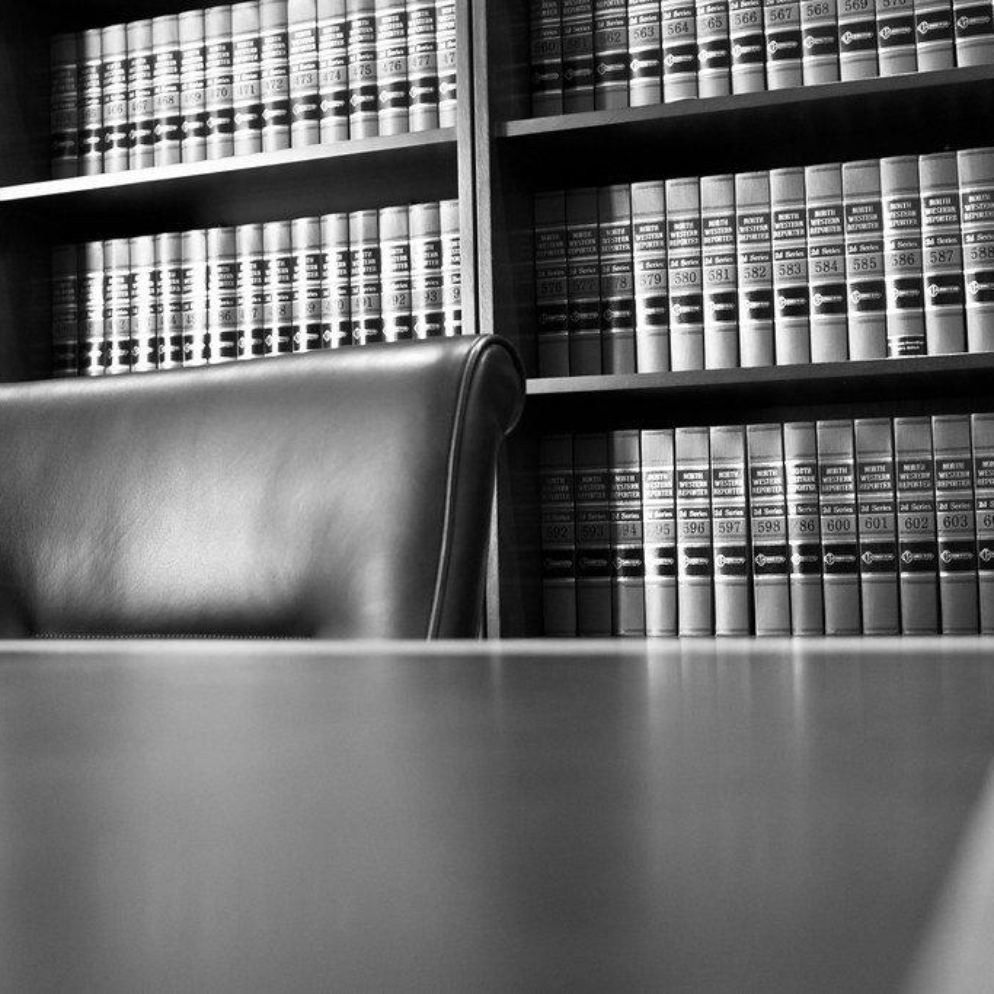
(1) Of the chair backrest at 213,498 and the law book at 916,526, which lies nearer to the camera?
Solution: the chair backrest
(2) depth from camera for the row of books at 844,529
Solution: around 240.0 centimeters
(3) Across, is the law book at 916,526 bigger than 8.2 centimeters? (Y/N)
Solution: N
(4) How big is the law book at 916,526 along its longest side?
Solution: around 24.9 centimeters
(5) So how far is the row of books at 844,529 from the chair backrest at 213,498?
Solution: around 88.5 centimeters
